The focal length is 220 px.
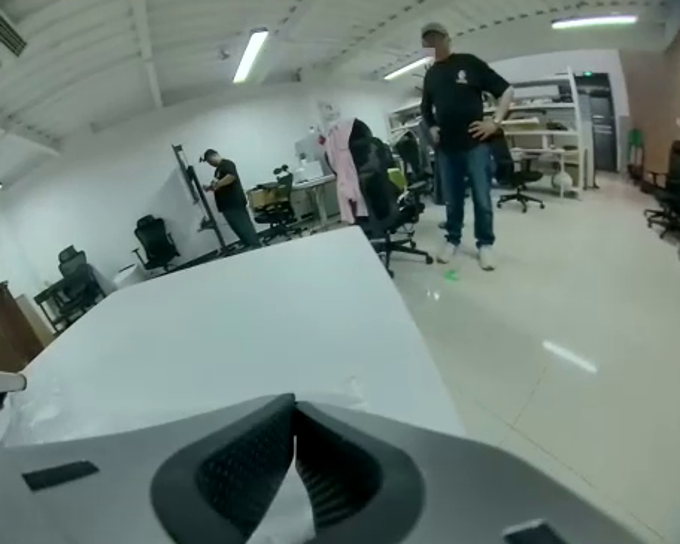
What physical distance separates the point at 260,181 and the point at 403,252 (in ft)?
9.238

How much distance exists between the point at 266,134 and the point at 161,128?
172.2cm

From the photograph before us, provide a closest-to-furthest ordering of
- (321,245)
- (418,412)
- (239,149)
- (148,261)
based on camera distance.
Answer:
(418,412) < (321,245) < (148,261) < (239,149)

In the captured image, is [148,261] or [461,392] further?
[148,261]

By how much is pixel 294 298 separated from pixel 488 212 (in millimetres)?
1726

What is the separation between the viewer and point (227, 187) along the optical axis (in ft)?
8.916

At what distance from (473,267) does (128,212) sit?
14.440 ft

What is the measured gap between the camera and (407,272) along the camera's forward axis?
1764mm

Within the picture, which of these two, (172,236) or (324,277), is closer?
(324,277)

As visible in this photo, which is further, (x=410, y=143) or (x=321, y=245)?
(x=410, y=143)

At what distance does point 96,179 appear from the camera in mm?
2072

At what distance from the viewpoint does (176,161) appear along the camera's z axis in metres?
2.770

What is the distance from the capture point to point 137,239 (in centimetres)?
265.1

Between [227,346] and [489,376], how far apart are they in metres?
1.039

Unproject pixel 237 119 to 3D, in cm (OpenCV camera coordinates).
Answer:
(-156.8, -258.4, 312.6)

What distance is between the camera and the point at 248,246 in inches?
123.71

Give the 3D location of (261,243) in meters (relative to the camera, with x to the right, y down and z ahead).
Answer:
(-1.211, -0.460, 3.371)

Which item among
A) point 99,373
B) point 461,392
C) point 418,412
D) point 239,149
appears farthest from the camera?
point 239,149

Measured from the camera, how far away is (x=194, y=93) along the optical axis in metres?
2.595

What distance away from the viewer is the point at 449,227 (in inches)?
68.97

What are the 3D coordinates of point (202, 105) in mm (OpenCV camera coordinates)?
(-2051, -2773, 2748)

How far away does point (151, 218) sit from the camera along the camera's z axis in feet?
8.775

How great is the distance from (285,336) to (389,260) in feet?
6.093
